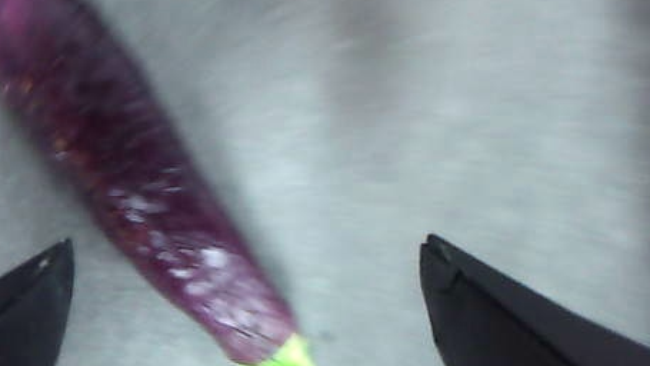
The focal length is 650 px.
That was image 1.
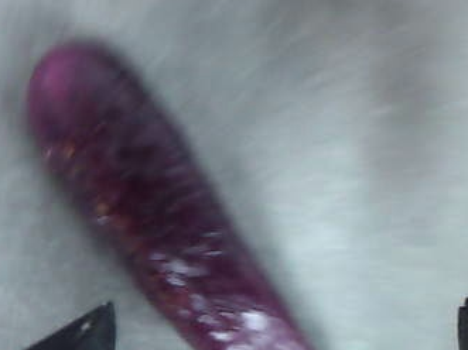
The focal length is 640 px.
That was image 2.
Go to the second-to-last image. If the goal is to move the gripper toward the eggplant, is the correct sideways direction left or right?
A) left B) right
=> A
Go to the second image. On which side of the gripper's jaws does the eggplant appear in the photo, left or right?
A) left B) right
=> A
